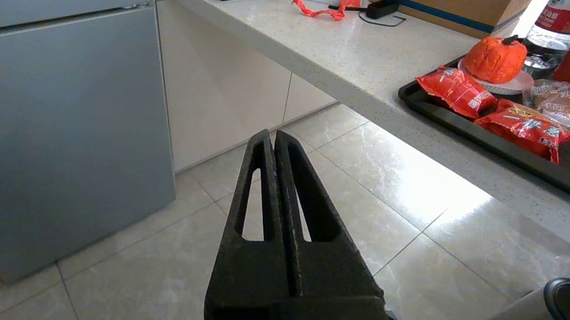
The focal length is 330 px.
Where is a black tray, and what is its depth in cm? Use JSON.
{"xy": [453, 117], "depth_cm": 38.5}
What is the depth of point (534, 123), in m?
0.365
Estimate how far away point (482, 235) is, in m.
1.239
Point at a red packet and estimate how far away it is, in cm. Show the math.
Location: (457, 92)
Opposite edges: (431, 73), (485, 109)
Size in the image = √((485 - 431)² + (109 - 73)²) = 65 px
Actual size ≈ 7.9 cm
Distance = focal length × actual size / size in the image = 330 × 7.9 / 65 = 40.1 cm
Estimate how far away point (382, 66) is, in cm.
51.7
